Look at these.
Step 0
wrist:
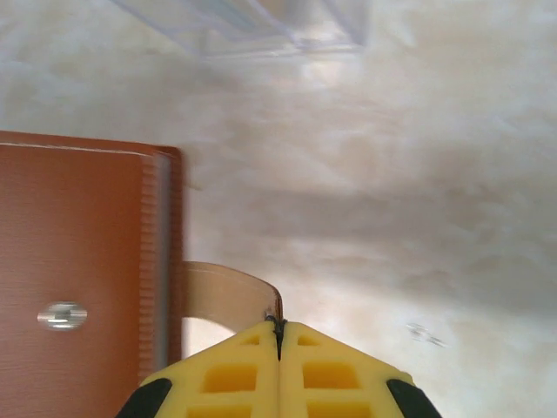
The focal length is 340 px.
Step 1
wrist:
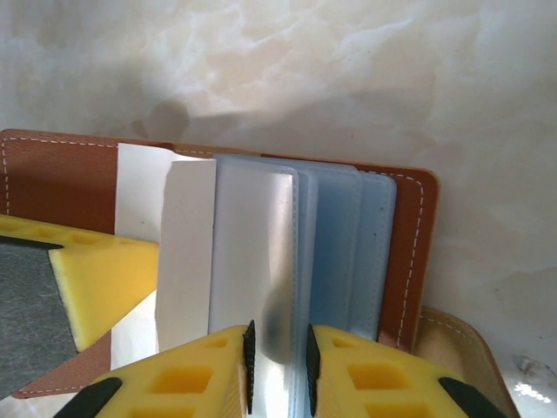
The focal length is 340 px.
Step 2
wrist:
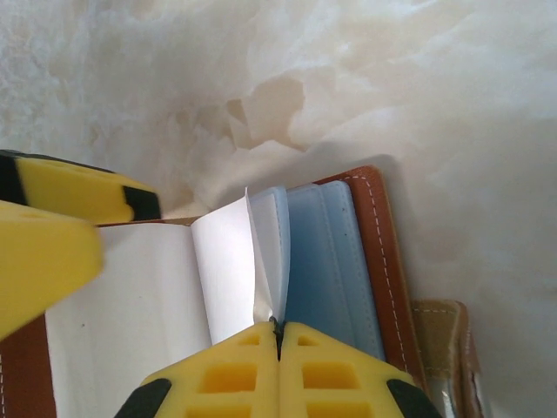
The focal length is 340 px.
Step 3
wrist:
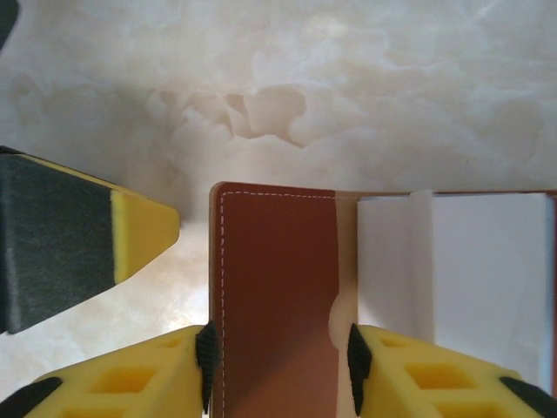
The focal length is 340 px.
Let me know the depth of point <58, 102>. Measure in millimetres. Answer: 191 mm
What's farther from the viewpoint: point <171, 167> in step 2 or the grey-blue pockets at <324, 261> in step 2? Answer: point <171, 167> in step 2
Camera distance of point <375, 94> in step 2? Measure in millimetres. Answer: 105 mm
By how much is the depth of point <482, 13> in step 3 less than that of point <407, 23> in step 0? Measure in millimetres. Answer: 32 mm
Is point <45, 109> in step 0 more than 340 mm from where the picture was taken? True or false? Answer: false
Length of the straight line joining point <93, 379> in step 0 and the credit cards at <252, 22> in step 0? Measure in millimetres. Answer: 191 mm
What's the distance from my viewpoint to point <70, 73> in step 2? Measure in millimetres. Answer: 247 mm
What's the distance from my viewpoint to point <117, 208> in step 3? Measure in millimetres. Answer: 124 mm
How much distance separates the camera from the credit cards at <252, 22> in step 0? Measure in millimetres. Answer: 197 mm
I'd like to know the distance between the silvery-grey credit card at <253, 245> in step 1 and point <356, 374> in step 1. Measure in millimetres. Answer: 44 mm
